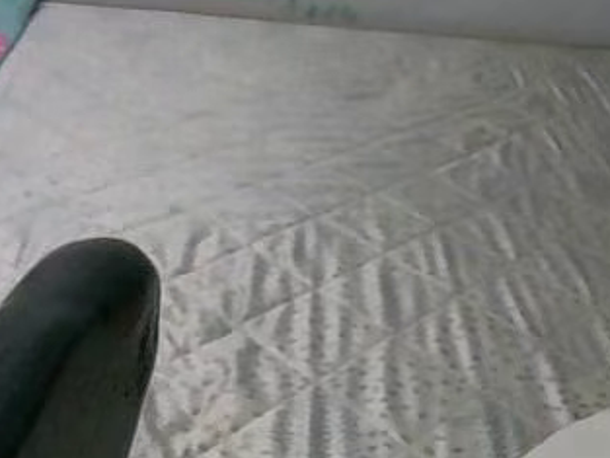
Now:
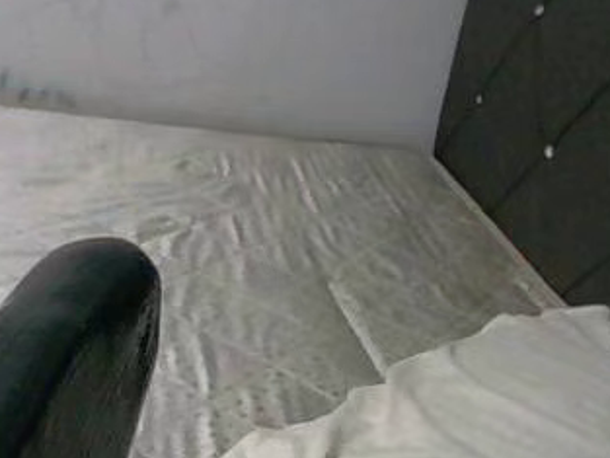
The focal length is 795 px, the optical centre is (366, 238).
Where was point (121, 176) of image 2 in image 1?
[428, 89]
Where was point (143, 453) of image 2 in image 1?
[555, 352]
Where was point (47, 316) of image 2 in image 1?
on the gripper
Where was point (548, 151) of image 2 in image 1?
out of view
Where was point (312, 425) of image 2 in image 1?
out of view
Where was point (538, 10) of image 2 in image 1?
out of view
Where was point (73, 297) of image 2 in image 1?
on the gripper
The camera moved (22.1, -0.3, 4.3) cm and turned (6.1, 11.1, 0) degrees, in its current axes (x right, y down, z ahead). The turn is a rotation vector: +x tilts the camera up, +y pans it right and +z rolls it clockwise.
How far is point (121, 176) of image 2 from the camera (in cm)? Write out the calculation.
In image 1: (428, 89)
Lens distortion: small
Corrected for the turn = (428, 89) rotated by (-6.1, -11.1, 0) degrees = (274, 175)
Parallax in x = 274 - 121 = 153 px
Pixels from centre = 274 - 366 = -92 px
Depth = (focal length · move right - pixels from centre · move ahead) / parallax = (795 · 22.1 - (-92) · 4.3) / 153 = (17569.5 - (-395.6)) / 153 = 17965.1 / 153 = 117.4 cm
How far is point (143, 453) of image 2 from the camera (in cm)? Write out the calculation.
In image 1: (555, 352)
Lens distortion: small
Corrected for the turn = (555, 352) rotated by (-6.1, -11.1, 0) degrees = (400, 436)
Parallax in x = 400 - 143 = 257 px
Pixels from centre = 400 - 366 = 34 px
Depth = (focal length · move right - pixels from centre · move ahead) / parallax = (795 · 22.1 - 34 · 4.3) / 257 = (17569.5 - 146.2) / 257 = 17423.3 / 257 = 67.8 cm
